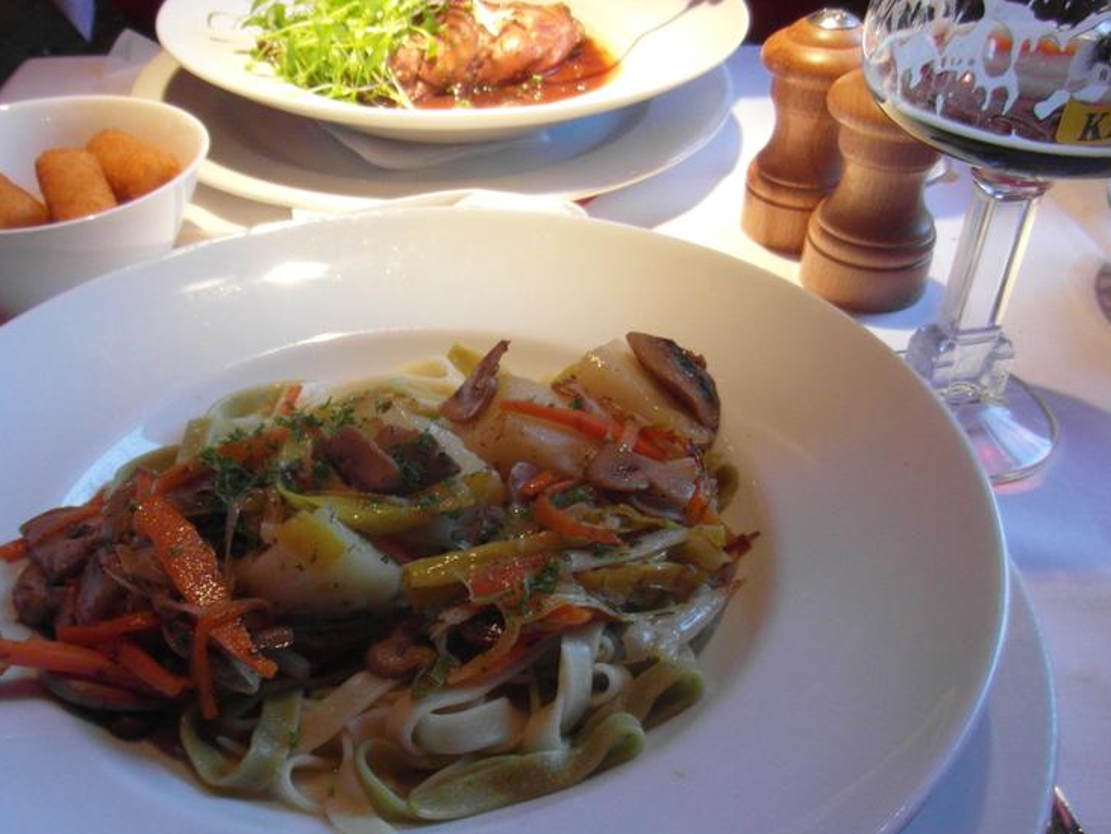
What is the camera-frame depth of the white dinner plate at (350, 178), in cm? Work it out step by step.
Edges: (134, 94), (731, 109)
True size across the view: about 32.9 cm
Size in pixels = sqrt((731 - 134)^2 + (109 - 94)^2) = 597 px
Focal length: about 1080 px
Depth = focal length * true size / size in pixels = 1080 * 32.9 / 597 = 59.5 cm
